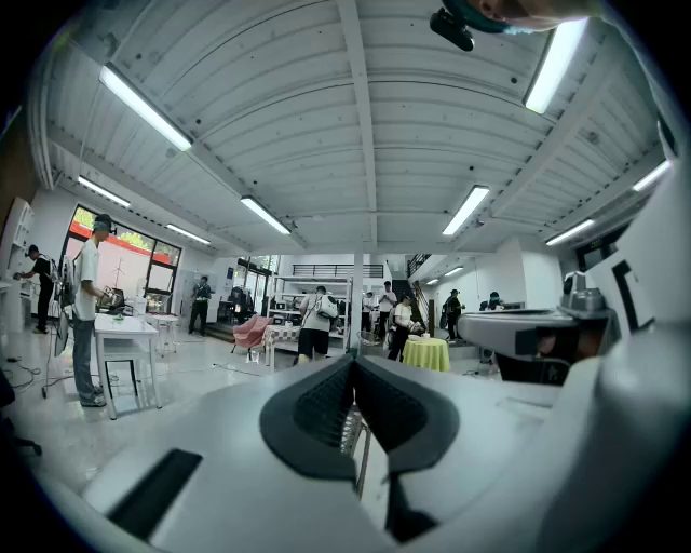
- Checking: how far is the point at <433, 147> from my camera right now, in m?
- 1.37 meters
- how far the point at <330, 350> from the point at <433, 147>
Measure in m.
- 3.91 meters
- Next: the point at <310, 230> or the point at <448, 226>, which is closer to the camera?
- the point at <448, 226>
- Range to the point at <390, 126>, in m?
- 1.23 meters
- How far is the point at <330, 350> from where the picture was taken, in m?
- 3.42 meters
